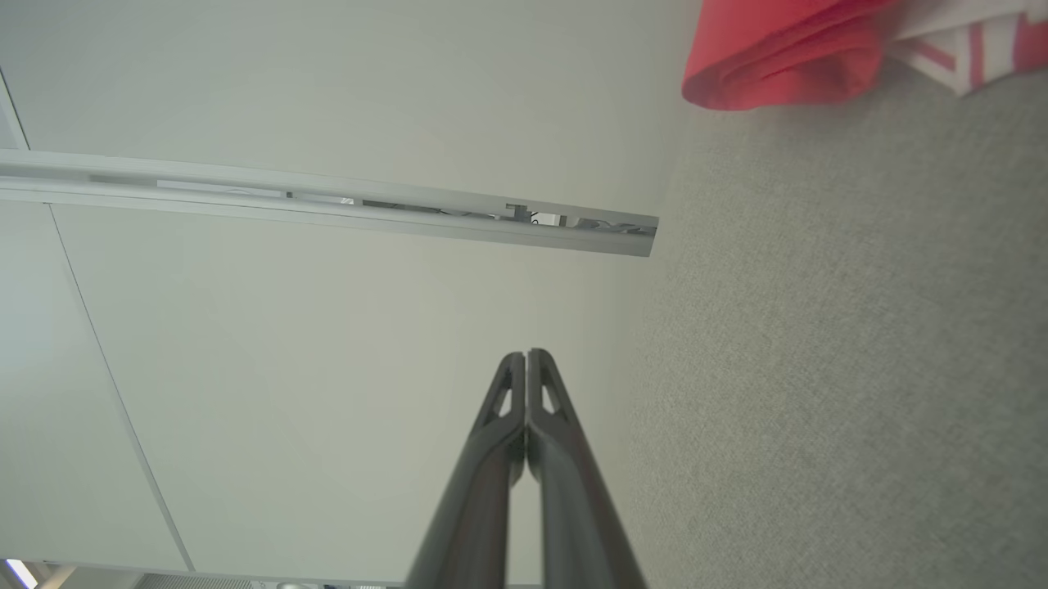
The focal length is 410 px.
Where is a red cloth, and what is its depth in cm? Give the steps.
Position in the image: (783, 51)
Endpoints: (690, 55), (882, 55)
Size in the image = 882 - 690 = 192 px
Physical size ≈ 7.3 cm
Depth = focal length * physical size / size in the image = 410 * 7.3 / 192 = 15.6 cm
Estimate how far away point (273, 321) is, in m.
0.679
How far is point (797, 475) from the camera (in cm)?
16.8
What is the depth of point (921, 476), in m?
0.120
